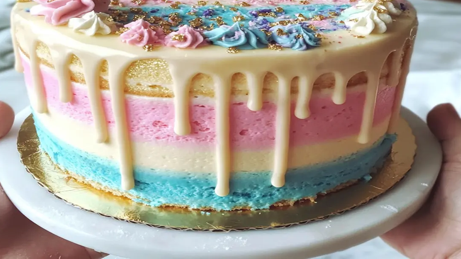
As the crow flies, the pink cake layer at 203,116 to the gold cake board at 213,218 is 2.1 inches.
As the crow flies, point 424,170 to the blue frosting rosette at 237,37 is 5.7 inches.
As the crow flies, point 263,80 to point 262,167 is 1.9 inches.
